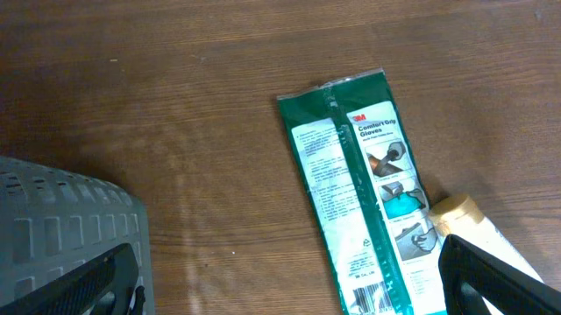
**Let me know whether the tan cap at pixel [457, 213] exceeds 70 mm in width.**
No.

